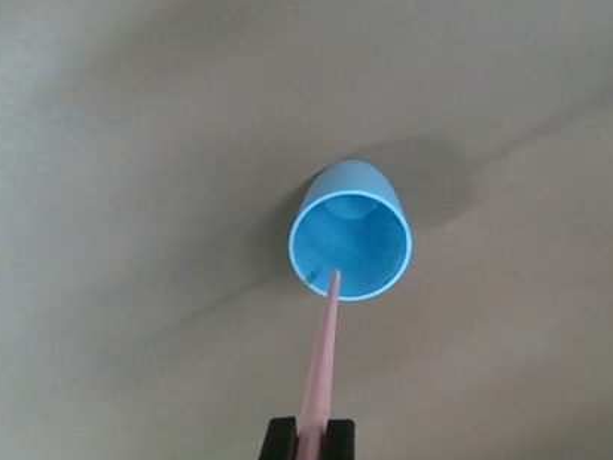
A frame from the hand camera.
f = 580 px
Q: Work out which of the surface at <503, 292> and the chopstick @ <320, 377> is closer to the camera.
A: The chopstick @ <320, 377>.
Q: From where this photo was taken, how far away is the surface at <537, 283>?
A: 48.5 cm.
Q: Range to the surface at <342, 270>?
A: 41.5 cm.
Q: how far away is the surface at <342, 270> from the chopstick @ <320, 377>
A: 22.4 cm.
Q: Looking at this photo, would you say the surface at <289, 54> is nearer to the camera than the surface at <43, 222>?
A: Yes.
